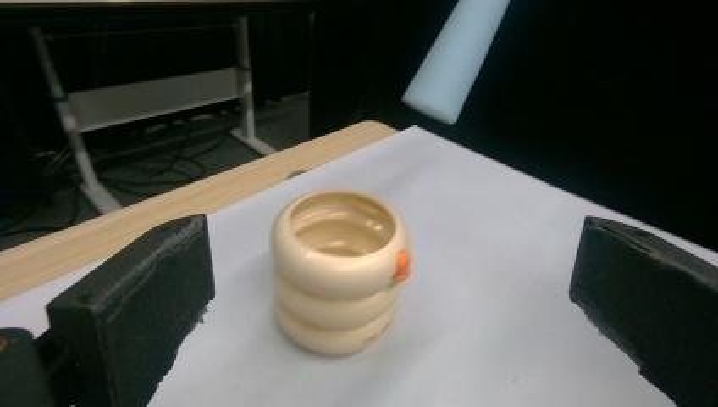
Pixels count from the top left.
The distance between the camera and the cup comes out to 235 millimeters.
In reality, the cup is 99 millimeters wide.
